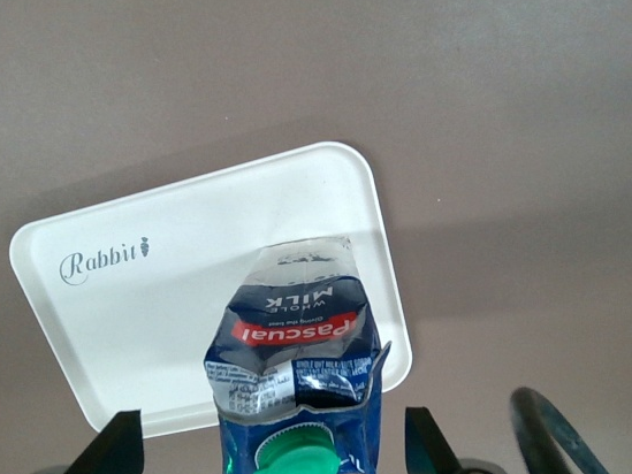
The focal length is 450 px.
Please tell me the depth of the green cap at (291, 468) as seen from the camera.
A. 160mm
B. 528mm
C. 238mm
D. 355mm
A.
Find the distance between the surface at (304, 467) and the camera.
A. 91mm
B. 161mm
B.
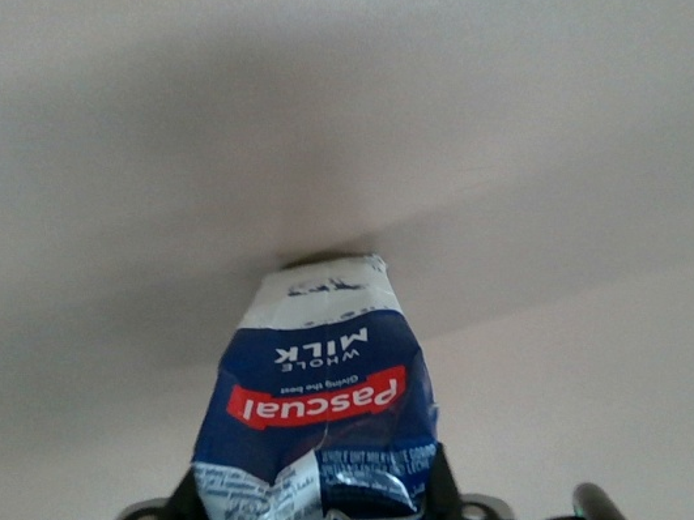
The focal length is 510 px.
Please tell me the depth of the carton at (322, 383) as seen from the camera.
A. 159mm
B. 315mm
A.
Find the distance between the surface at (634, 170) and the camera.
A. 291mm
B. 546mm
A.
